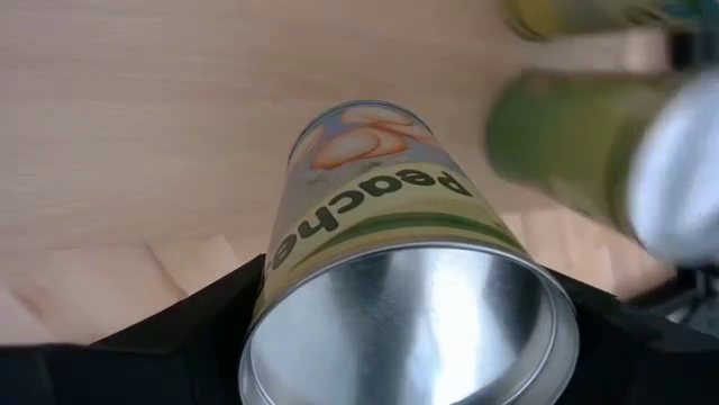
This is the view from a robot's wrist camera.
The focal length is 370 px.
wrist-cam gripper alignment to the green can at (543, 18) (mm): right by 79, up by 79
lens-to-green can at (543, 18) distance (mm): 173
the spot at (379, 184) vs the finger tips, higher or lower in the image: higher
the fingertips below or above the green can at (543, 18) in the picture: below
